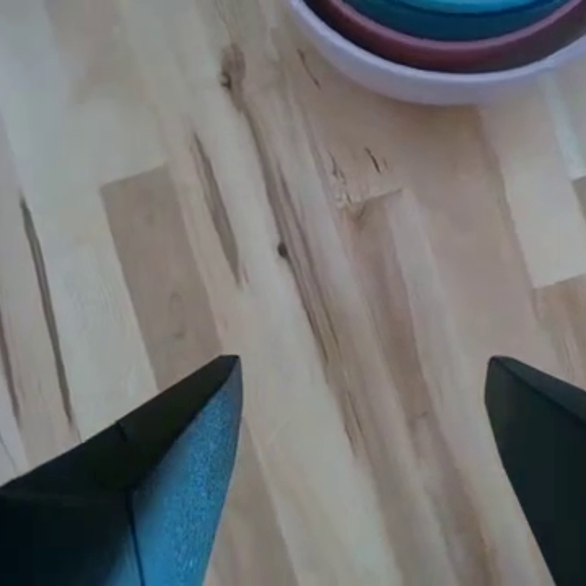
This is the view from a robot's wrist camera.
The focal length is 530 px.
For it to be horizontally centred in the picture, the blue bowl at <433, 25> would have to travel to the left.
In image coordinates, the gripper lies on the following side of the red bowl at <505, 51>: left.
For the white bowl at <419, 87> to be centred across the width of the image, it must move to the left.
